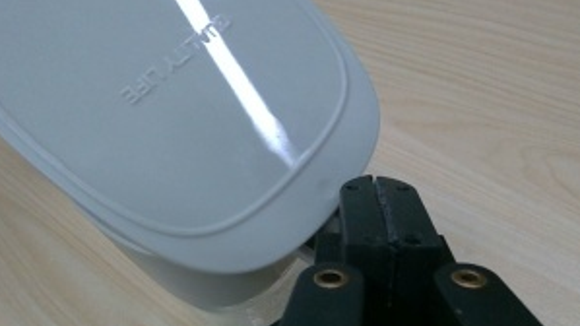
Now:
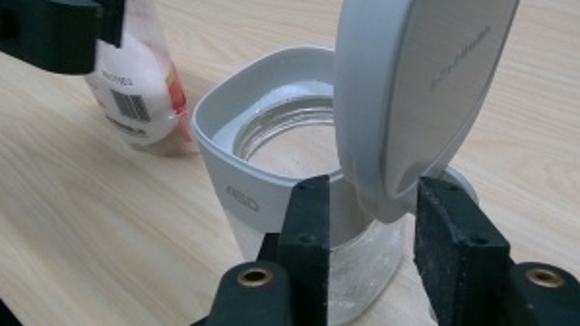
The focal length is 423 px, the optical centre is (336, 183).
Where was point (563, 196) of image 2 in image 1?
[539, 188]
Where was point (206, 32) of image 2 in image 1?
hidden
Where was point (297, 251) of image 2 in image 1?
on the gripper
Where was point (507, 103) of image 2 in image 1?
[481, 75]
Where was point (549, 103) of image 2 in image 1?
[530, 72]
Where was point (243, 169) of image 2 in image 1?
moved
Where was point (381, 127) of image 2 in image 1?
moved
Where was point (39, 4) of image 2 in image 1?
moved
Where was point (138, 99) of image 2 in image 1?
hidden
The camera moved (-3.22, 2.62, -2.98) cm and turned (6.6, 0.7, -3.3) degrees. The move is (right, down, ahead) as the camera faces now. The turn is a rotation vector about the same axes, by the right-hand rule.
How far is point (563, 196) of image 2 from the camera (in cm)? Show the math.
Match in image 1: (539, 188)
Lens distortion: small
With the camera's turn undone = (539, 188) rotated by (-6.6, -0.7, 3.3) degrees = (533, 248)
Parallax in y = 248 - 196 = 52 px
Pixels from centre = 248 - 183 = 65 px
Depth = (focal length * move down - pixels from centre * move ahead) / parallax = (423 * 2.62 - 65 * (-2.98)) / 52 = (1108.26 - (-193.7)) / 52 = 1301.96 / 52 = 25.0 cm
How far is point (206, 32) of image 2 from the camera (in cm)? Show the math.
Match in image 1: hidden, so can't triangulate
Depth: about 42.8 cm
